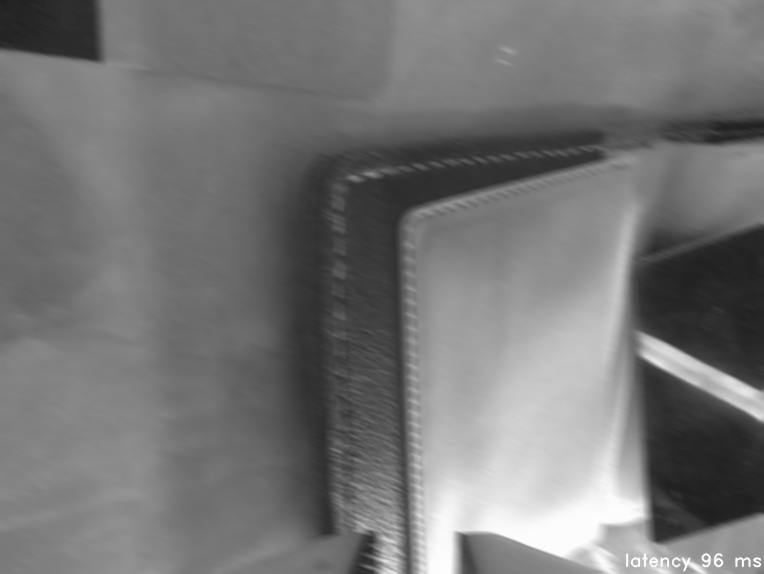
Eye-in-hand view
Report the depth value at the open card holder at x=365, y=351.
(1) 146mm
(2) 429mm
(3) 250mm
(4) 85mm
4
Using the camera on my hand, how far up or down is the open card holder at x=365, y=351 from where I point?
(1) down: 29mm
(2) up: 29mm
2
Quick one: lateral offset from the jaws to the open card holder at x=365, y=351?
Left: 7mm
